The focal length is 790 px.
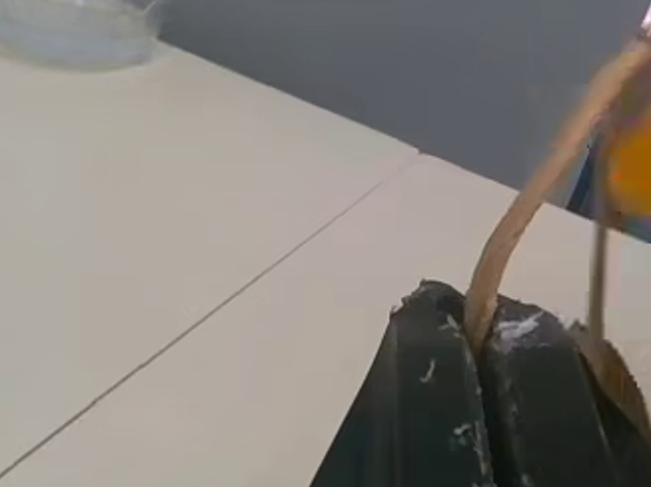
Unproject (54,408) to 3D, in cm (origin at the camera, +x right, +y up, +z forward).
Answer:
(-11.1, -6.8, 33.2)

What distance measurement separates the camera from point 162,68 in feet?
2.313

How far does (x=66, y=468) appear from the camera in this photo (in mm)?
307

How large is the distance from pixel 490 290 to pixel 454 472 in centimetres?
2.8

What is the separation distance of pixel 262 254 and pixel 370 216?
0.348 feet

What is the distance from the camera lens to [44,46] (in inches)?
25.48

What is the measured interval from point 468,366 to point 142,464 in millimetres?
270

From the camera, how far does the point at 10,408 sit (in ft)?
1.072

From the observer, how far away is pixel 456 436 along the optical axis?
0.211 ft

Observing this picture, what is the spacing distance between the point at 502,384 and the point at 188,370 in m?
0.314

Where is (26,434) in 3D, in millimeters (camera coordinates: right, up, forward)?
(-117, -75, 317)

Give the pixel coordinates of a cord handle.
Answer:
(548, 184)

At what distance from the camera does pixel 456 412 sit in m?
0.067

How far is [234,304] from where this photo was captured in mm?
422

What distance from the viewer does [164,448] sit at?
0.327 meters
